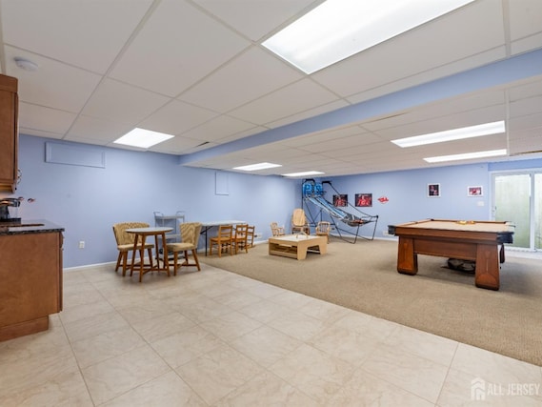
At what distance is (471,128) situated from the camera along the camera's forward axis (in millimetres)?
3944

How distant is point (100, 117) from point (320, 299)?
3946 millimetres

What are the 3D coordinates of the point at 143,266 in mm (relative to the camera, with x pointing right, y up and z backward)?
(-2286, -1125, -4460)

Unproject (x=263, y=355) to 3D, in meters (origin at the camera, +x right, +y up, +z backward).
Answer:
(-0.06, -1.26, -2.09)

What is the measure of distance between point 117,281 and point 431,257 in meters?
6.60

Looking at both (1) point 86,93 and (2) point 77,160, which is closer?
(1) point 86,93

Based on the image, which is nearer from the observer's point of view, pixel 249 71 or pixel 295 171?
pixel 249 71

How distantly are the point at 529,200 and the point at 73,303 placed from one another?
400 inches

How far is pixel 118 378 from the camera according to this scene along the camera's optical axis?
1782 millimetres

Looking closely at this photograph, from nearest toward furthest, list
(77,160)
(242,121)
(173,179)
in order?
1. (242,121)
2. (77,160)
3. (173,179)

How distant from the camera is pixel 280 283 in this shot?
13.3ft

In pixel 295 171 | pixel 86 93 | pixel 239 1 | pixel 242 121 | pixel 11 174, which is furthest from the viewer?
pixel 295 171

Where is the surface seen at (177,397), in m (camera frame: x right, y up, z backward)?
(-0.60, -1.25, -1.61)

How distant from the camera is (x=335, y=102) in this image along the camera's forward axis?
307 cm

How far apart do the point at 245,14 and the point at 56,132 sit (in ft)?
14.0

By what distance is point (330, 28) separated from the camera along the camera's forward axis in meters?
1.82

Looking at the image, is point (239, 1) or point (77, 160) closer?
point (239, 1)

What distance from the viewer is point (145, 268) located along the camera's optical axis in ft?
15.4

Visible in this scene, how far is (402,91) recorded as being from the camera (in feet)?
9.30

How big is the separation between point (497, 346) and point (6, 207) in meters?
6.36

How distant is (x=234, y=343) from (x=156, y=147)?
440 centimetres

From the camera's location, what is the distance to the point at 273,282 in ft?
13.4

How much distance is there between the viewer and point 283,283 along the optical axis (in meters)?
4.05
